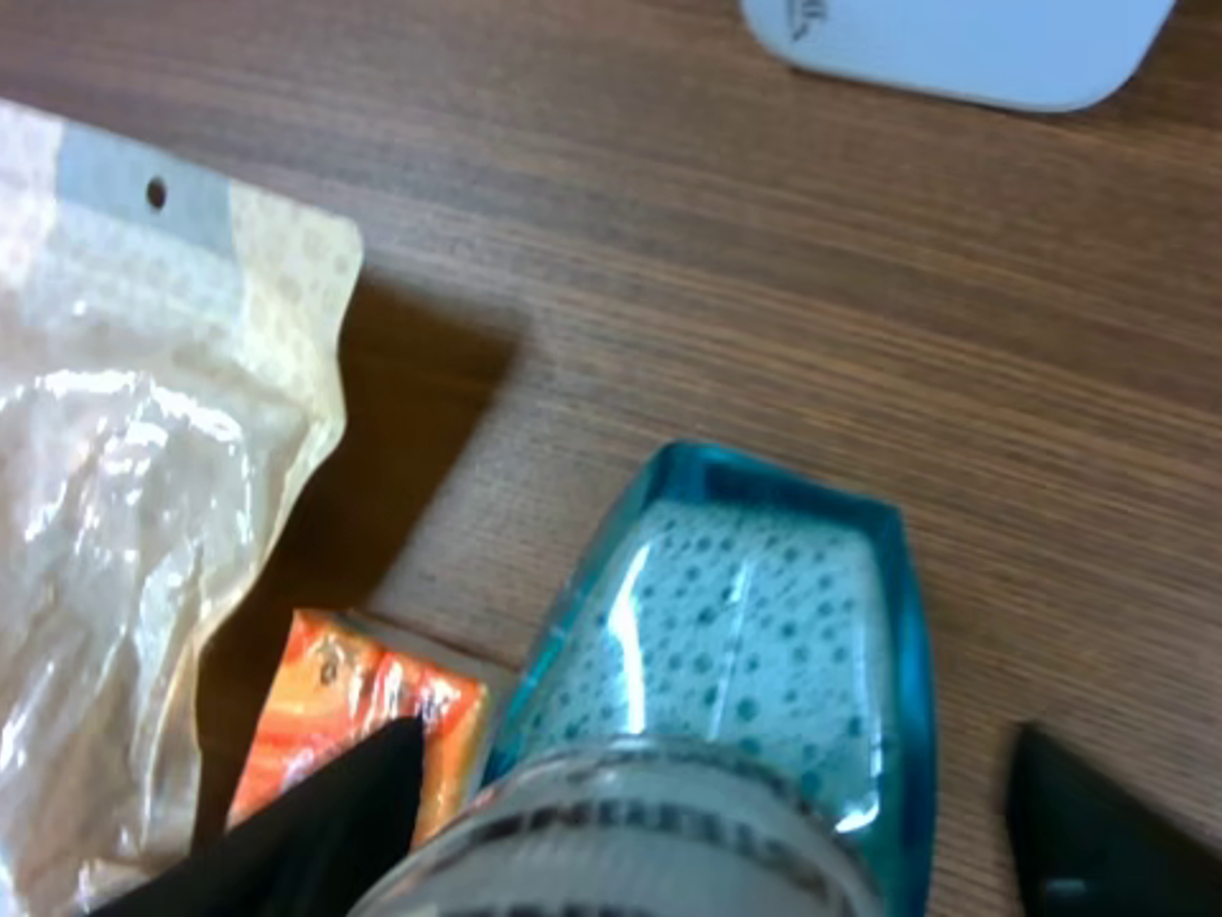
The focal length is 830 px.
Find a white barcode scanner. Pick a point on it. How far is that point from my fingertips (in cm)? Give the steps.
Where the fingertips would meet: pixel (710, 759), depth ~ 9.5 cm
White barcode scanner: pixel (1034, 54), depth ~ 17.8 cm
Forward = object depth - fingertip depth = 17.8 - 9.5 = 8.3 cm
Right of the fingertips ~ 7.0 cm
Down from the fingertips ~ -12.2 cm
Straight-line distance = sqrt(forward**2 + right**2 + down**2) = sqrt(8.3**2 + 7.0**2 + (-12.2)**2) = 16.3 cm
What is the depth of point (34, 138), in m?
0.215
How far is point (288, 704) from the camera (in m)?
0.179
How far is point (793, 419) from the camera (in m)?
0.199
